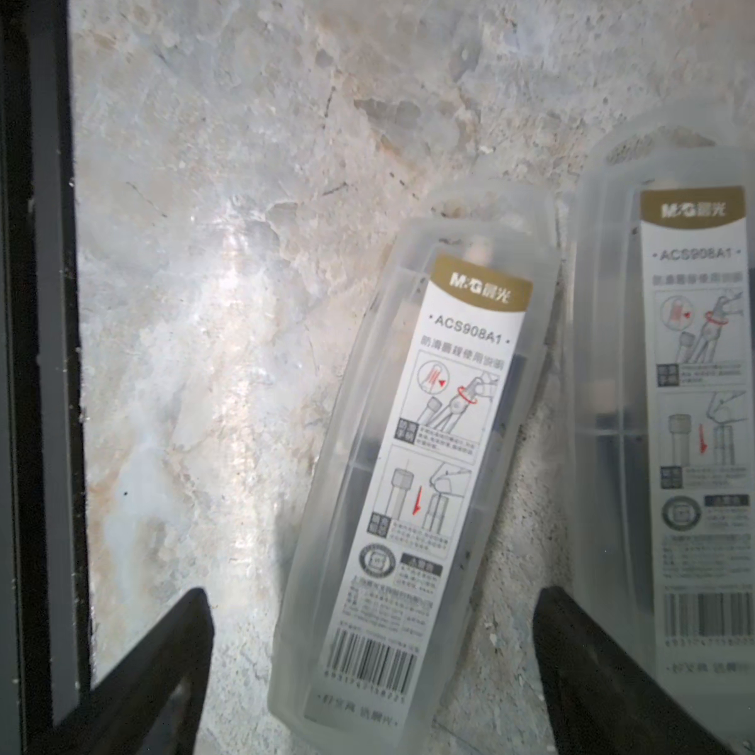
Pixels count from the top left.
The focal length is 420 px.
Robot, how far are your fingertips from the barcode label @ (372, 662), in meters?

0.022

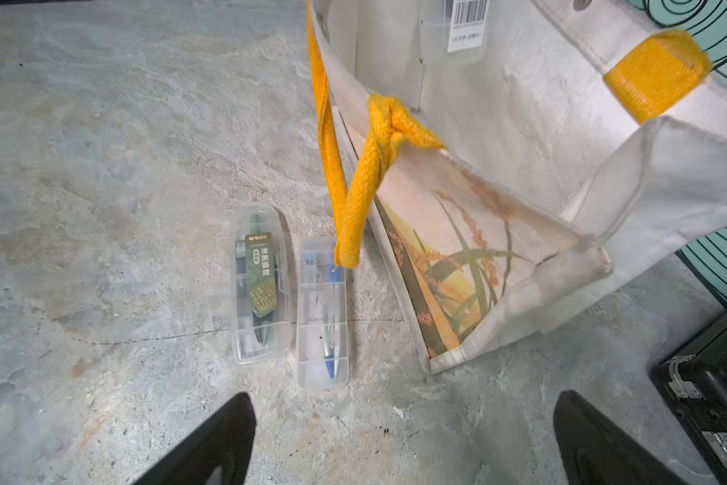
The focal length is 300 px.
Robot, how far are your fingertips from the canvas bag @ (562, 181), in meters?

0.192

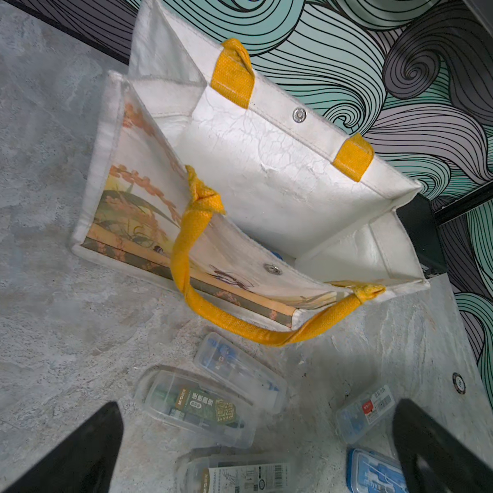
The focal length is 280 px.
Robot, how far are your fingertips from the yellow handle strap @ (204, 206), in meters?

0.109

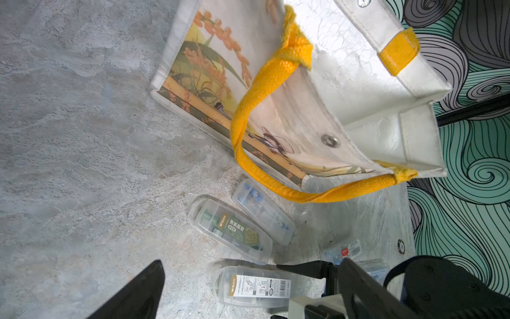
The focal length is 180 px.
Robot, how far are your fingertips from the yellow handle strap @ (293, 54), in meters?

0.110

